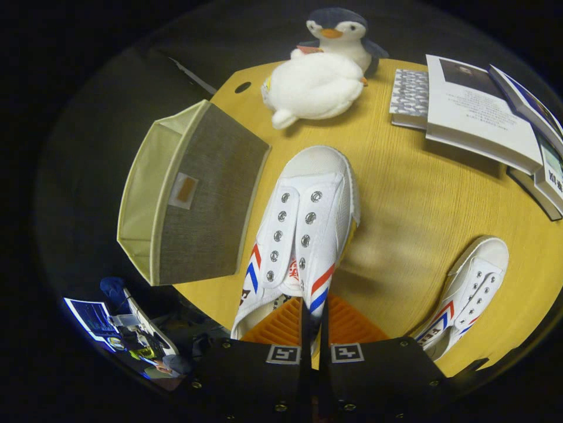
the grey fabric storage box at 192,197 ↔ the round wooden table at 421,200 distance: 293 millimetres
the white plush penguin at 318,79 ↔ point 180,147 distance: 208 millimetres
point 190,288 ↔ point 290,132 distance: 441 millimetres
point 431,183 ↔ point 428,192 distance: 18 millimetres
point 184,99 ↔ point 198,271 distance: 947 millimetres
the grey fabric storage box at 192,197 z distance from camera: 215 millimetres
